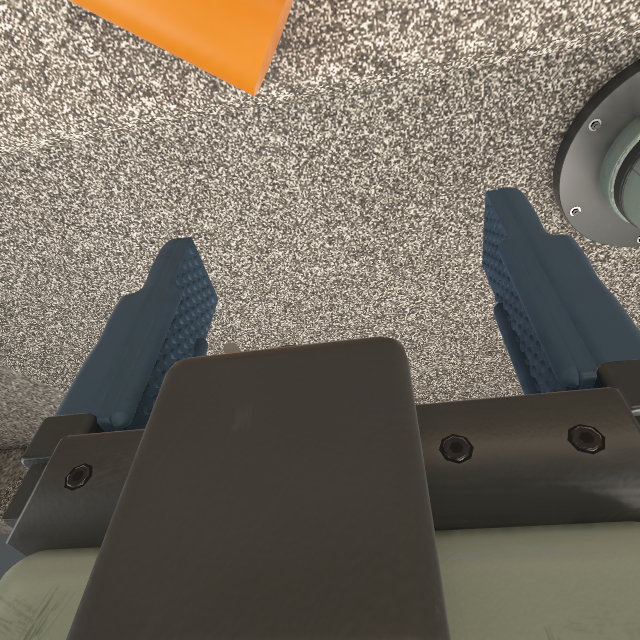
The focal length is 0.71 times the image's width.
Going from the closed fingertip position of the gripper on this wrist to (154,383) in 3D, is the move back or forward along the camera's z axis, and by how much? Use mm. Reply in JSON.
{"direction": "back", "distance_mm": 37}

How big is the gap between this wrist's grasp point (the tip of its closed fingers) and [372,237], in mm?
1161

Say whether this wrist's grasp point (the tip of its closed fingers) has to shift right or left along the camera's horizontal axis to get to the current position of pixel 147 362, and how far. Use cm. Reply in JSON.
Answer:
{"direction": "left", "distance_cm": 4.9}

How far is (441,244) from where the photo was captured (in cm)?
129.6

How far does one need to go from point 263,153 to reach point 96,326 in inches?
34.34

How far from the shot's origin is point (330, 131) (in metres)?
1.10

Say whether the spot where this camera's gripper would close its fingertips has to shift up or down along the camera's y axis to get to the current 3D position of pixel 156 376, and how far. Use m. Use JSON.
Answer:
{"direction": "down", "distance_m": 0.039}

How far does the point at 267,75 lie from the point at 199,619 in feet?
1.09

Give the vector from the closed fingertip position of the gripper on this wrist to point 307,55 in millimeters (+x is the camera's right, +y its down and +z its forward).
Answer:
(-14, -150, 145)

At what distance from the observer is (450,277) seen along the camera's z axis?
4.497ft

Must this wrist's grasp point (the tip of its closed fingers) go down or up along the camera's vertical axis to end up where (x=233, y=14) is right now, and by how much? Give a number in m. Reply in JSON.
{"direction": "up", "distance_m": 0.130}

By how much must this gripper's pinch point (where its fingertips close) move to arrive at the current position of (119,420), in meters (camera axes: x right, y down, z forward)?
(-0.050, 0.046, -0.056)

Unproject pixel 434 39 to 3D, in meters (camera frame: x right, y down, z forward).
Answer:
(0.073, -0.178, 0.292)

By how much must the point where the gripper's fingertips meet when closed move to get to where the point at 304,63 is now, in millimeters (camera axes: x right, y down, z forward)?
(-17, -146, 148)

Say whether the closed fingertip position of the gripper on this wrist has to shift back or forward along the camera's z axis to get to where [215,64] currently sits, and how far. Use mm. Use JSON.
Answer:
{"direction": "forward", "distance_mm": 96}

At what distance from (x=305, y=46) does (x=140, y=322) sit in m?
0.25

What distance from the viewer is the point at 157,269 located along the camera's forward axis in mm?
141

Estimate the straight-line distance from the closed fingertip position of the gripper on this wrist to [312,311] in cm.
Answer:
132.7

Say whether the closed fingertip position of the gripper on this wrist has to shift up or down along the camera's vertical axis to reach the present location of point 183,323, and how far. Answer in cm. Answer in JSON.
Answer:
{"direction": "down", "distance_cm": 2.5}

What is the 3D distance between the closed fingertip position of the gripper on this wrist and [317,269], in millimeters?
1221
